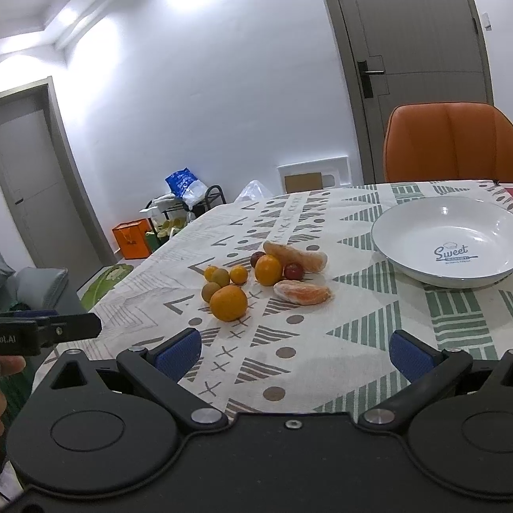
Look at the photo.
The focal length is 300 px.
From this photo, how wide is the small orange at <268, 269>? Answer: ~1.4 inches
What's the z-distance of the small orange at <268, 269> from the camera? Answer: ~14.2 inches
